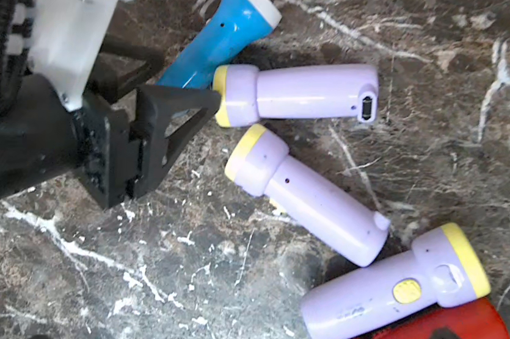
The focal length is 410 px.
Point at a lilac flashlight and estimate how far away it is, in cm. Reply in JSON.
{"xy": [264, 168], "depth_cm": 29.2}
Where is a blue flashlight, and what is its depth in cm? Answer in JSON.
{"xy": [248, 16], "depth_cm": 30.5}
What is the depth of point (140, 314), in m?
0.35
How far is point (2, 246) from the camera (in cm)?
39.3
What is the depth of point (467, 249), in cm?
25.5
